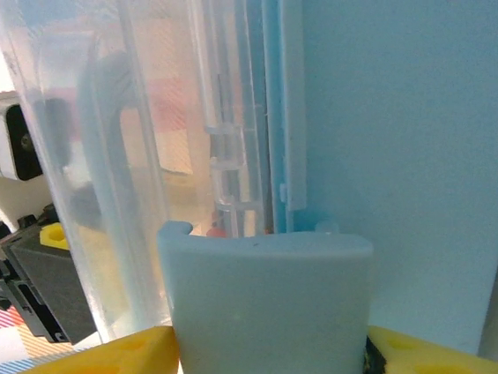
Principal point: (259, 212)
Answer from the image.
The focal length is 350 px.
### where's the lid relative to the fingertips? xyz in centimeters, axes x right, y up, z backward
(-2.9, 5.5, 0.5)

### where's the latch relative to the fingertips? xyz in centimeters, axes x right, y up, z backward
(0.0, 1.6, 1.8)

